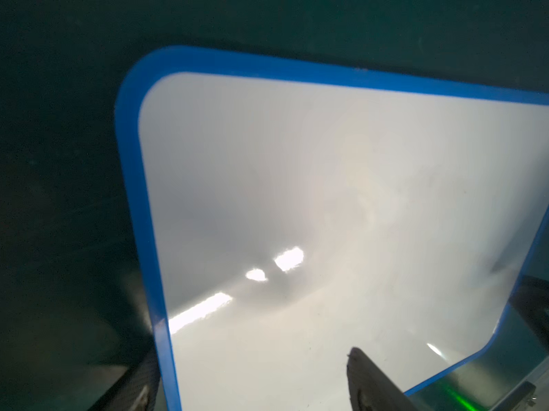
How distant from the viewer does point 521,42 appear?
122mm

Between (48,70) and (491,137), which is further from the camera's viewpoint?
(491,137)

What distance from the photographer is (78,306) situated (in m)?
0.072

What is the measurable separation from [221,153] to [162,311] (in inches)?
2.41

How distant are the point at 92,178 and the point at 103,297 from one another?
39 mm

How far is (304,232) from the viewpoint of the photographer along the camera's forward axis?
10.1cm

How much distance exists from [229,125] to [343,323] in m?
0.117

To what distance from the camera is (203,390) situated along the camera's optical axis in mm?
105

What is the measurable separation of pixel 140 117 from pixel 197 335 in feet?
0.269

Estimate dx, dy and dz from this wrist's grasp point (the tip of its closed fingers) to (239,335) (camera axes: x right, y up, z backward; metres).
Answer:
(-0.009, -0.002, -0.012)

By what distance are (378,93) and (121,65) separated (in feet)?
0.289

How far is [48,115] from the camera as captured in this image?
0.186ft

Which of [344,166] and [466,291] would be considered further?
[466,291]

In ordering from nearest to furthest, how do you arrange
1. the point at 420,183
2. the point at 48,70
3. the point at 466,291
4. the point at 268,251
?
the point at 48,70, the point at 268,251, the point at 420,183, the point at 466,291

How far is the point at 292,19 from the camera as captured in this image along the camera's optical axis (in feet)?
0.247

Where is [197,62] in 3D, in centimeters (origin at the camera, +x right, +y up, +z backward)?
(-2.3, 3.9, -6.7)

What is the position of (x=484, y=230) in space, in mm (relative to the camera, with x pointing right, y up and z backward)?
(132, -15, -158)

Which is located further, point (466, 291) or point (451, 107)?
point (466, 291)

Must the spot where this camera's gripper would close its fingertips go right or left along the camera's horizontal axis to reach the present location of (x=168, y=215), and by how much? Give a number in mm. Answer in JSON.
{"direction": "left", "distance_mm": 28}

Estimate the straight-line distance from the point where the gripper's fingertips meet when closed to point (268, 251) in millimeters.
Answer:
36

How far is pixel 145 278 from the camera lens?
7.8cm

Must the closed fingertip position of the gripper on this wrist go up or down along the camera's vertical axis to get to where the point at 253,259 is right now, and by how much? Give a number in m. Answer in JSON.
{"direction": "up", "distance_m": 0.033}

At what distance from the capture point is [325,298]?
119mm

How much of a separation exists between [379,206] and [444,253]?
7.0cm

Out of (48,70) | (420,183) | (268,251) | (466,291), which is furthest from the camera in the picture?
(466,291)

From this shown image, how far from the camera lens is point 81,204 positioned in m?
0.065

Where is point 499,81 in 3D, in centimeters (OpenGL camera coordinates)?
(10.7, 5.5, -12.3)
